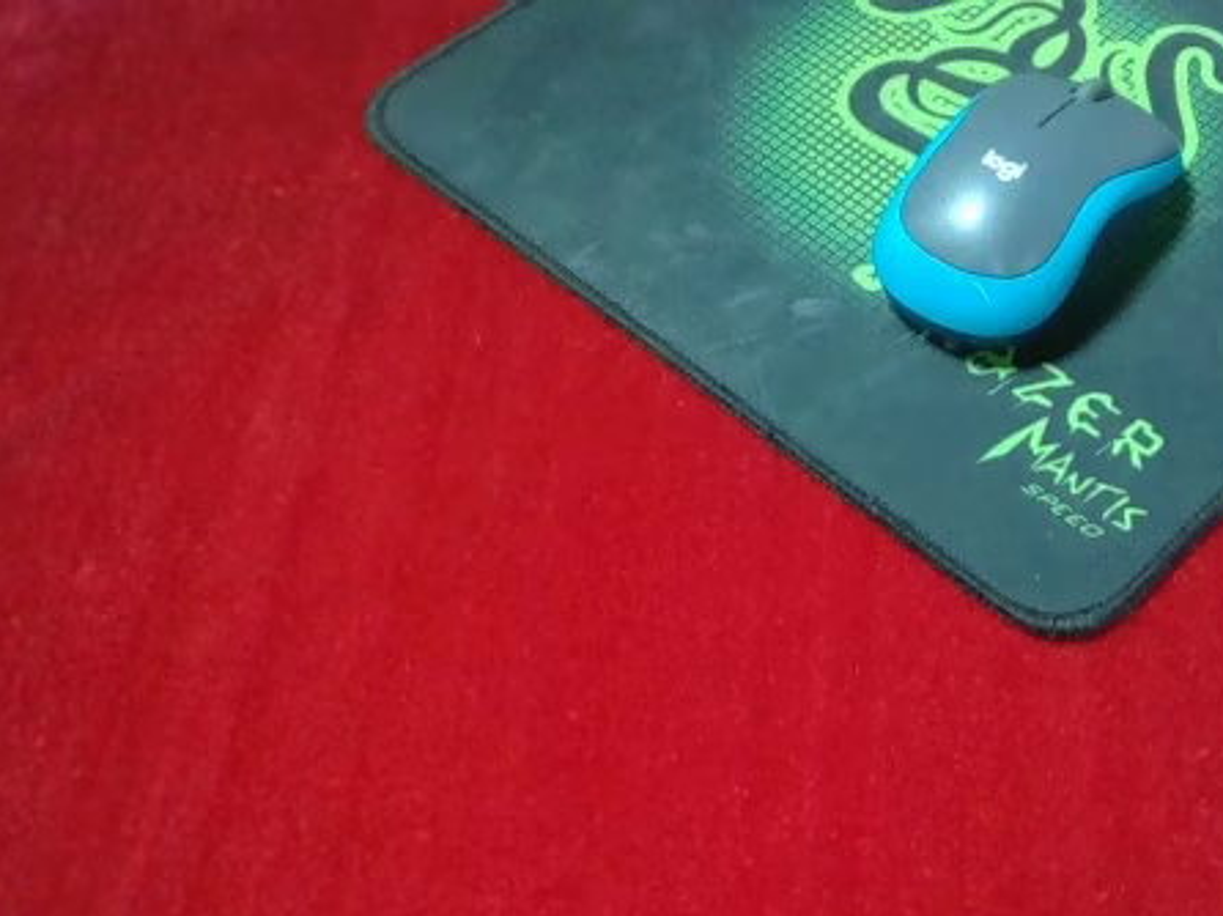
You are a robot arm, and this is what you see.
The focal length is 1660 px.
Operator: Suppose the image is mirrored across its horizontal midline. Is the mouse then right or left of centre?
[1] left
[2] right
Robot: [2] right
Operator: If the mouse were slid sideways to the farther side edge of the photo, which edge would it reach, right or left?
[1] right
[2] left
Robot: [2] left
